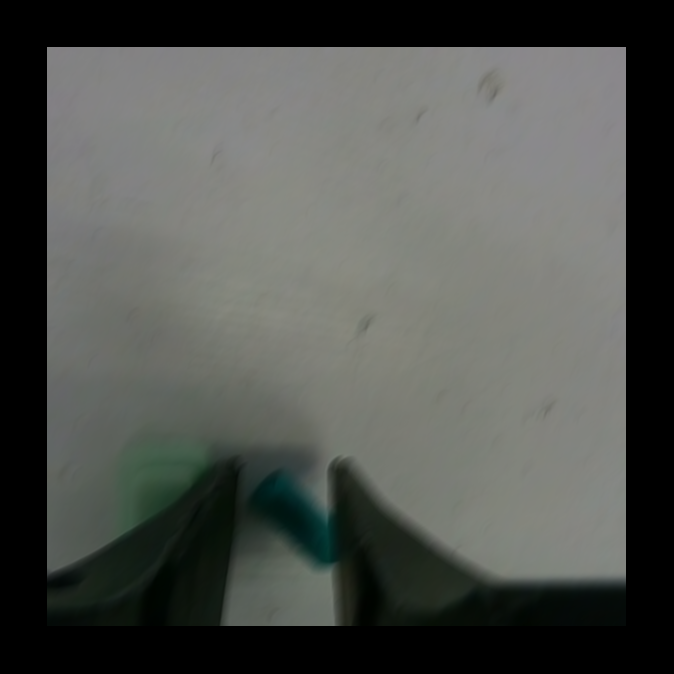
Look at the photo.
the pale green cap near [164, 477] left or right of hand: left
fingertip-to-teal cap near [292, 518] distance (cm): 1.5
